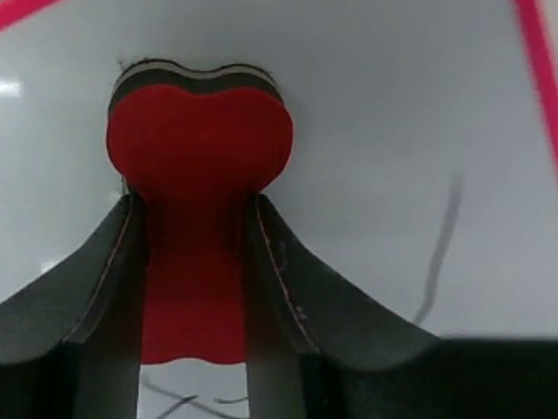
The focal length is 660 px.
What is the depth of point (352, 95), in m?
0.16
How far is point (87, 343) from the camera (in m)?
0.07
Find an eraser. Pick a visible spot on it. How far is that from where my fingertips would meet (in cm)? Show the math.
Where the fingertips would meet: at (192, 213), depth ≈ 14.9 cm
Eraser: at (200, 144), depth ≈ 14.0 cm
Ahead = object depth − fingertip depth = 14.0 − 14.9 = -0.9 cm
Right of the fingertips ≈ 0.2 cm
Down from the fingertips ≈ -1.6 cm
Total distance = √(ahead² + right² + down²) = √((-0.9)² + 0.2² + (-1.6)²) = 1.8 cm
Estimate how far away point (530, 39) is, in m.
0.29
